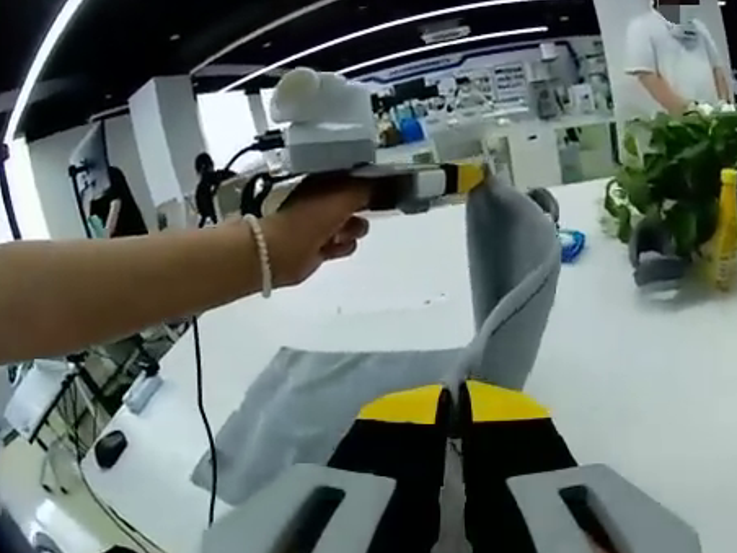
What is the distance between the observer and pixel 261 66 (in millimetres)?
5047

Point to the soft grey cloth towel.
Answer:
(511,278)

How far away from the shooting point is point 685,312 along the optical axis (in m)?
0.365

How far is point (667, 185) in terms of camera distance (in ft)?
1.289

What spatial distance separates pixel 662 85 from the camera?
0.846m

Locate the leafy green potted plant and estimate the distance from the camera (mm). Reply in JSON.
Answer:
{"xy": [690, 176], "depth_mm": 331}

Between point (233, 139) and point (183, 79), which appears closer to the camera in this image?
point (183, 79)

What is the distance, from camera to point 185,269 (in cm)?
18.8

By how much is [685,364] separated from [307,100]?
1.706 ft

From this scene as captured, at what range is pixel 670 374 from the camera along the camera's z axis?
30.3 cm

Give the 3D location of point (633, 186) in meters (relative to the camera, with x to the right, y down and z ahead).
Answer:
(0.479, -0.155, 0.478)

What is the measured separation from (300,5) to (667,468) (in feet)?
15.388

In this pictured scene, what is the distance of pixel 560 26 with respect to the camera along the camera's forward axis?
4.318 m

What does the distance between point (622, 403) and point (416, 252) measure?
2.161 feet

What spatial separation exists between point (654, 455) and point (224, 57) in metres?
5.957

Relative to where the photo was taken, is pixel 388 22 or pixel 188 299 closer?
pixel 188 299

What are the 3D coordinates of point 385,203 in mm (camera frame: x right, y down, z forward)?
(13, -57, 264)

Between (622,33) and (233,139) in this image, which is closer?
(622,33)

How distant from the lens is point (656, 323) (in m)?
0.383
